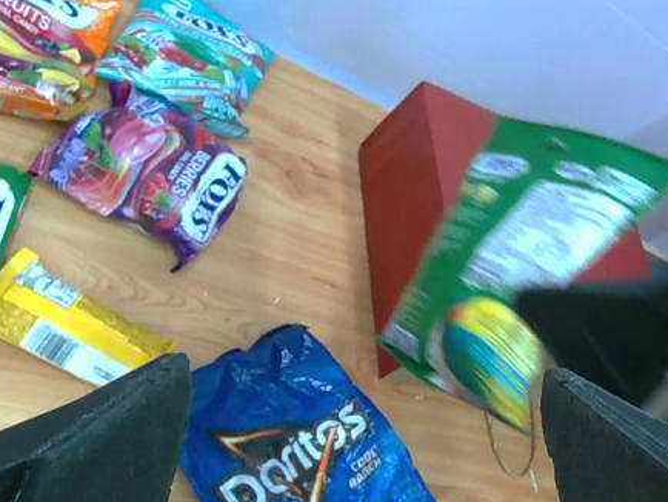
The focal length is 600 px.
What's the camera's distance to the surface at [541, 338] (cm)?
About 27.7 cm.

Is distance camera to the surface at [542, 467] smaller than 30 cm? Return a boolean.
false

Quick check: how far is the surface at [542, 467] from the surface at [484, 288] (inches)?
I'd say 15.5 in.

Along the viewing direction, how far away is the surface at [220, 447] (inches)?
16.8 in.

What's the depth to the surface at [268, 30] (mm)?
The depth is 671 mm.

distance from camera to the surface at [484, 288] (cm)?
Roughly 30.2 cm from the viewpoint.

